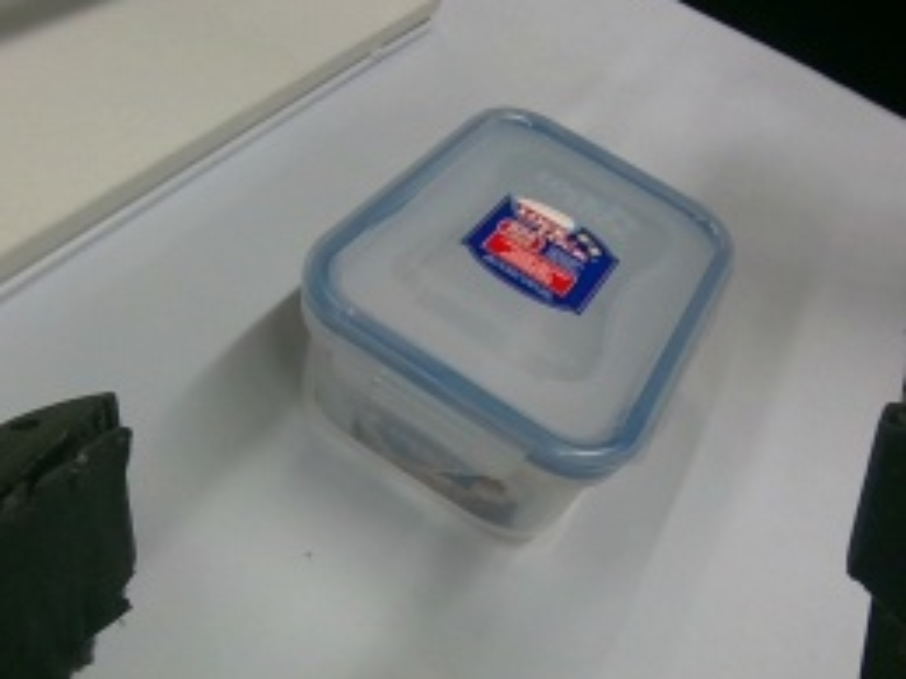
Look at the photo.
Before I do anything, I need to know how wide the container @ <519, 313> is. Around 90 millimeters.
